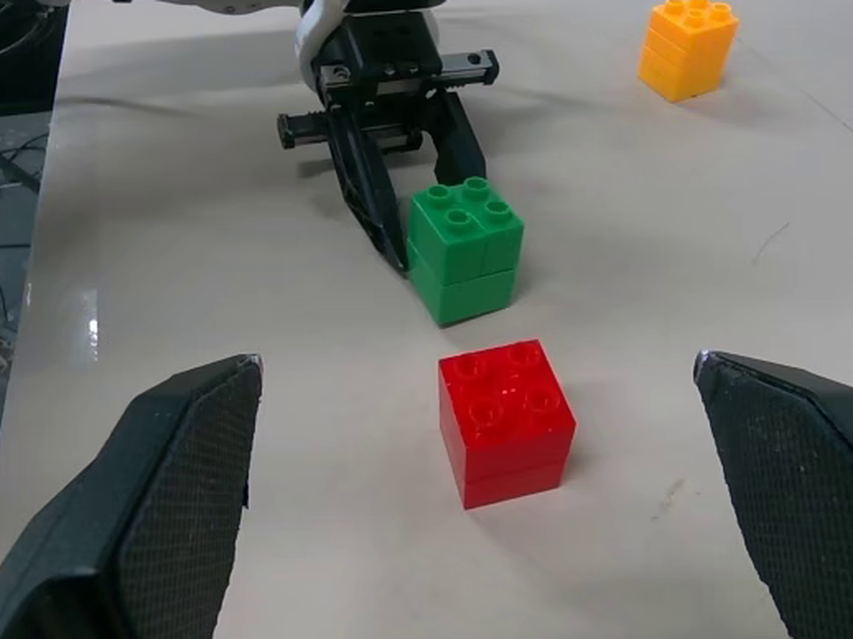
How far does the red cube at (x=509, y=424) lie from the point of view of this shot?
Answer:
17.6 centimeters
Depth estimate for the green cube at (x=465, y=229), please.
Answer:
21.7 centimeters
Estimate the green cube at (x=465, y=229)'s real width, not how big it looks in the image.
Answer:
4.0 centimeters
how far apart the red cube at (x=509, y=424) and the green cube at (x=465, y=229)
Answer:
7.1 centimeters
